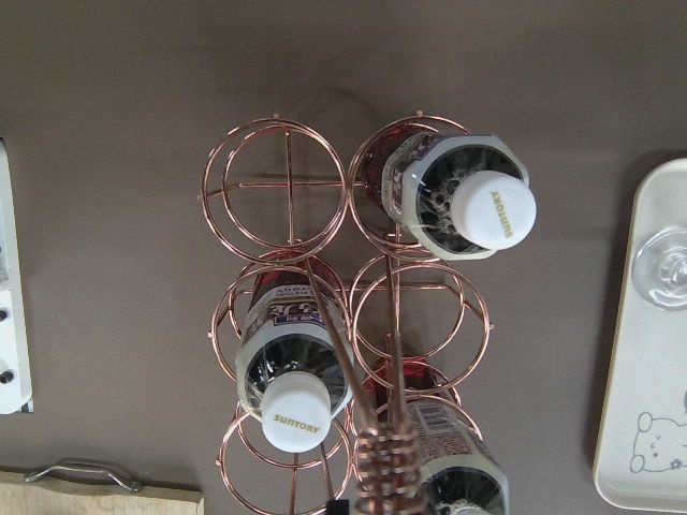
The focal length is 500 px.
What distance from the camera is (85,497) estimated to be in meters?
0.48

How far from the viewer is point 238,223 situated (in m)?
0.41

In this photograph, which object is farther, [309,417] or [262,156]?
[262,156]

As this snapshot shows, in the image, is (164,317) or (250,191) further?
(164,317)

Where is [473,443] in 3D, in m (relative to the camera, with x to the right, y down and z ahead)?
(0.078, 0.110, 0.301)

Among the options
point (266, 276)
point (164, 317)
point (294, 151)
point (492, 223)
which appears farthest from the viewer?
point (164, 317)

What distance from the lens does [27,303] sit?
456 mm

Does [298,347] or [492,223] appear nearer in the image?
[492,223]

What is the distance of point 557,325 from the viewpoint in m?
0.42

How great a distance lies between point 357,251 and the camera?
42.3 cm

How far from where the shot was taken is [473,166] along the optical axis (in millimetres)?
226

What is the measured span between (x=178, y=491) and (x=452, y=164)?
1.389ft

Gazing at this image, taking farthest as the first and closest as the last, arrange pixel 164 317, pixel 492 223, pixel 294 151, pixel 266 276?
1. pixel 164 317
2. pixel 294 151
3. pixel 266 276
4. pixel 492 223

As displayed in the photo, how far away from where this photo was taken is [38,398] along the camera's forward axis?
1.563 ft

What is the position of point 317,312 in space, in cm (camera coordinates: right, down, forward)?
(-1.5, 3.0, 28.4)

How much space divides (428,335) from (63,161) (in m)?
0.35

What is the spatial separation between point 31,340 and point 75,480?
146 millimetres

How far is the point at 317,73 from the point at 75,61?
19.9 centimetres

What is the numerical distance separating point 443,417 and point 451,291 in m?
0.12

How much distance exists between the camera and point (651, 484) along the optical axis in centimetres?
44.7

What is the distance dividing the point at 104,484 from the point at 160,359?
0.15 metres

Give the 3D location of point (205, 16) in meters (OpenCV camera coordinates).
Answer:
(-0.109, -0.192, 0.391)

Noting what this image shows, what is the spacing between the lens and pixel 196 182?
420 millimetres
